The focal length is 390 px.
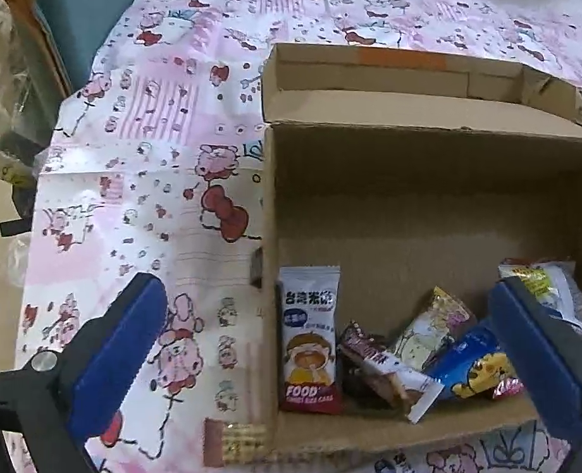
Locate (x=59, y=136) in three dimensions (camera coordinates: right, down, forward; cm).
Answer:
(-27.8, -10.4, 39.3)

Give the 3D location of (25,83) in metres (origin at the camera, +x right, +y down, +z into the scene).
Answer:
(-0.443, -0.222, 0.494)

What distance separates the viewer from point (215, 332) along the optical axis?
0.982 feet

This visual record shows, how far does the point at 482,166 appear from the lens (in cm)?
26.8

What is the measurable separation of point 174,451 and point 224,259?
0.548 ft

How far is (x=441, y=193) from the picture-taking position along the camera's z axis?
31.6 centimetres

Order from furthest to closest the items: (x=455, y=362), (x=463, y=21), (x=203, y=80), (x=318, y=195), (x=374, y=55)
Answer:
(x=463, y=21), (x=203, y=80), (x=374, y=55), (x=318, y=195), (x=455, y=362)

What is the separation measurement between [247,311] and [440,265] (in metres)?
0.160

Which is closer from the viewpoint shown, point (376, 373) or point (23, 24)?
point (376, 373)

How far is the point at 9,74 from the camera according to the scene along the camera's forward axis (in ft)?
1.622

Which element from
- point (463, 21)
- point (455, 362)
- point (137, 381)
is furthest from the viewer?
point (463, 21)

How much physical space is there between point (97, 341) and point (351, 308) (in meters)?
0.229

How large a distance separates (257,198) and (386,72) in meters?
0.184

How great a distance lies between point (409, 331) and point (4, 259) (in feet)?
3.276

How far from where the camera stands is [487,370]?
0.696 ft

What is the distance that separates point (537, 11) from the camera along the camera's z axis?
2.290 feet

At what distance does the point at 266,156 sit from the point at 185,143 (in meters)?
0.222

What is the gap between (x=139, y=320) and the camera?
0.323ft

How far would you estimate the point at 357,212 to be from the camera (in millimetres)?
313

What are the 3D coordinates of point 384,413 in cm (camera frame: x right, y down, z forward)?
(6.0, 12.3, 24.2)

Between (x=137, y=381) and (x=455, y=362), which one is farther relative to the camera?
(x=137, y=381)

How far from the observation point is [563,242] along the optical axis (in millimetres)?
300

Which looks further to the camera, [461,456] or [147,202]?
[147,202]
